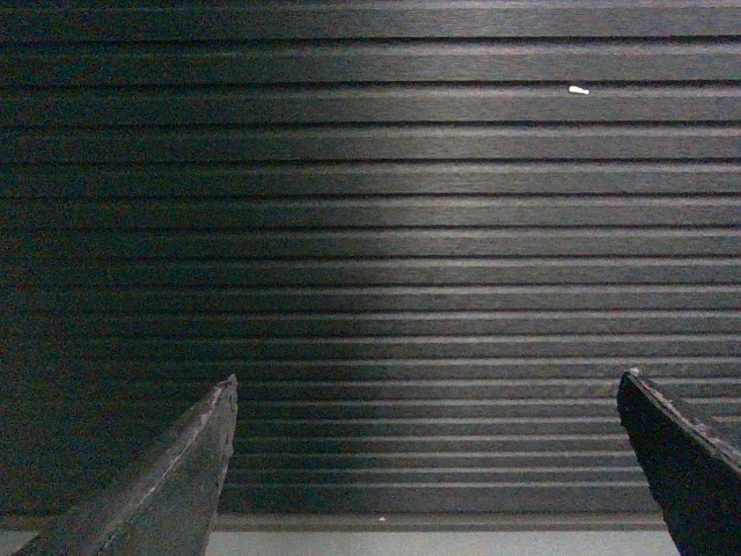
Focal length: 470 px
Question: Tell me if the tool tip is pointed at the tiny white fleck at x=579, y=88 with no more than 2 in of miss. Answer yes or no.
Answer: No.

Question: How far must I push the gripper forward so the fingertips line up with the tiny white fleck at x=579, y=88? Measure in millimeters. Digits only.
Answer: 214

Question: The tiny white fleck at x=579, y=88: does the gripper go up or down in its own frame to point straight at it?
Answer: up

